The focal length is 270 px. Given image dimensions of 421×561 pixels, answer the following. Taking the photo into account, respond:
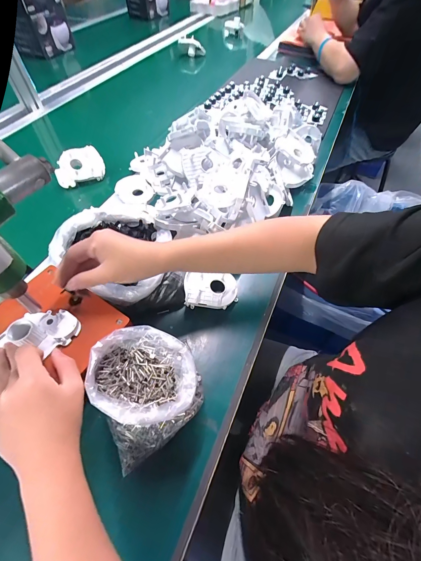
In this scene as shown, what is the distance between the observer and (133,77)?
1.01m

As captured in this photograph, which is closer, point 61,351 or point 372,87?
point 61,351

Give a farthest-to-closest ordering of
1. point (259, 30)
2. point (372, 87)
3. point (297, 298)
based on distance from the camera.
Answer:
point (259, 30) > point (372, 87) > point (297, 298)

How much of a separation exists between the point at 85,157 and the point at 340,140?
93.2 cm

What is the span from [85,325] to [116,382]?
3.11 inches

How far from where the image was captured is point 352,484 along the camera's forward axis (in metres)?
0.17

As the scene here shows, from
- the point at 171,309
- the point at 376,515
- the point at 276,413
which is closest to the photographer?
the point at 376,515

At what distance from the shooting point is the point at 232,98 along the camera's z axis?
74.8cm

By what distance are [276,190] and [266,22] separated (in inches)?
61.79

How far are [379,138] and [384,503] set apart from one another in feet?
4.00

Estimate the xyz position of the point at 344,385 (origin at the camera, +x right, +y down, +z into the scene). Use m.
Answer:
(0.111, 0.087, 0.221)

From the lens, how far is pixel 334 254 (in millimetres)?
306

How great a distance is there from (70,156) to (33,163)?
37.4cm

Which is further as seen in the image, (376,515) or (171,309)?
(171,309)

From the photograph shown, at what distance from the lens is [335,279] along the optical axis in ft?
1.03

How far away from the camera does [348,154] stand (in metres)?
1.07

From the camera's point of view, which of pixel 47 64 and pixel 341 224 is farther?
pixel 47 64

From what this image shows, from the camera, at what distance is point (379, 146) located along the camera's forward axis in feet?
3.45

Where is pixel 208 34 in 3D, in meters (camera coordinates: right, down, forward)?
(-0.007, -1.198, 1.295)

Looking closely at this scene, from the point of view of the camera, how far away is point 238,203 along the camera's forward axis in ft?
1.36

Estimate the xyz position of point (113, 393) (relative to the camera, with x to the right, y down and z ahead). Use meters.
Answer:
(-0.103, 0.121, 0.284)

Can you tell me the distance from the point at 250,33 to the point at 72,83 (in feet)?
4.08

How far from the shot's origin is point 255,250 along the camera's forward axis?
1.123 ft
